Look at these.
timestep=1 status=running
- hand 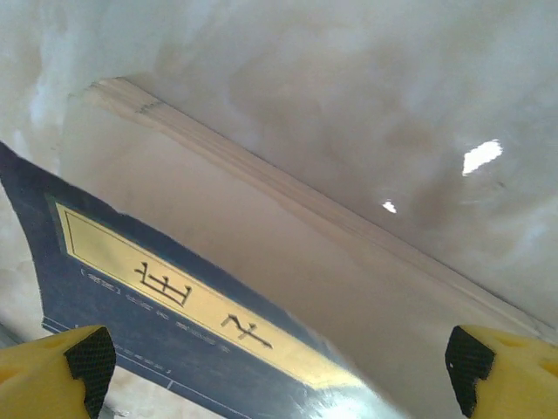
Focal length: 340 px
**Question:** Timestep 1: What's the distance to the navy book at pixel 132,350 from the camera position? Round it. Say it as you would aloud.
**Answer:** sixteen centimetres

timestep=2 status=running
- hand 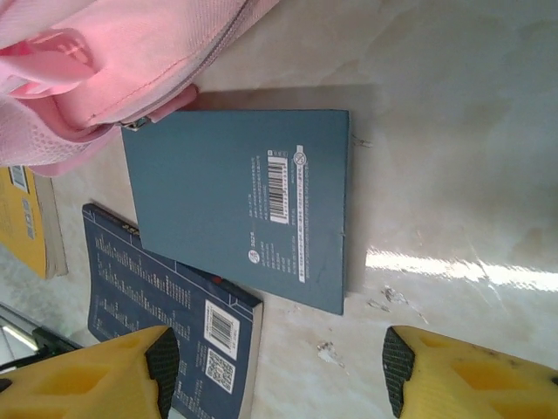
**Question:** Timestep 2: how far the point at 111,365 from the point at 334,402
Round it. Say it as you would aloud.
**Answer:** sixteen centimetres

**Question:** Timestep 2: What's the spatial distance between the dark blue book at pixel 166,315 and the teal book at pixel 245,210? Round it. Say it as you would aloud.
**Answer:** thirteen centimetres

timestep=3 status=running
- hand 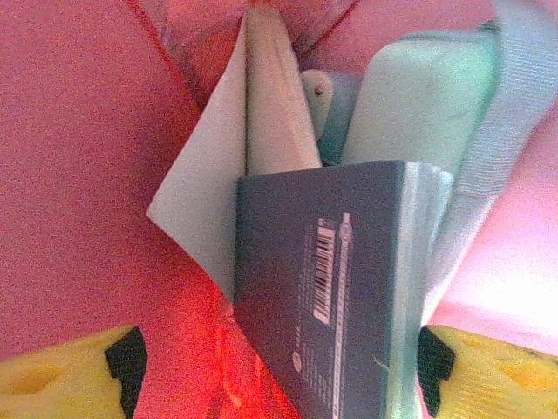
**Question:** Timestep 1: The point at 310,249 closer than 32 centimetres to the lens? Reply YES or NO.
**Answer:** YES

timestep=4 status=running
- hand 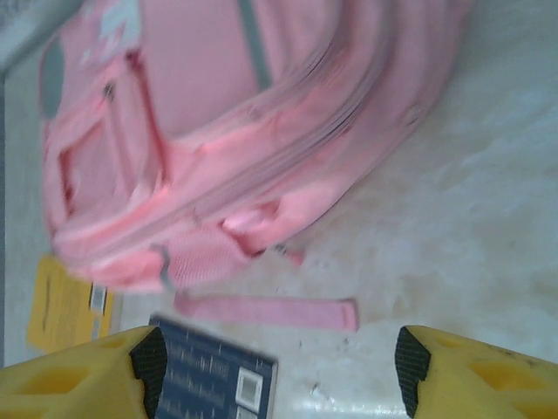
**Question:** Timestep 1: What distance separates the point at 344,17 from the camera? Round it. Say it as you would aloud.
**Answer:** ten centimetres

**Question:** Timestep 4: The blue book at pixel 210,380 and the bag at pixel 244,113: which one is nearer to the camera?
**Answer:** the bag

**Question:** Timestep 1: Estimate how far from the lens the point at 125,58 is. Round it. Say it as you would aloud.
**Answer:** eleven centimetres

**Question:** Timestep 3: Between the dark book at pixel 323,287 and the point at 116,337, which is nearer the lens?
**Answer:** the point at 116,337

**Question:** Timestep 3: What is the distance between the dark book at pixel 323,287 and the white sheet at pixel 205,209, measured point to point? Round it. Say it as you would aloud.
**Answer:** ten centimetres

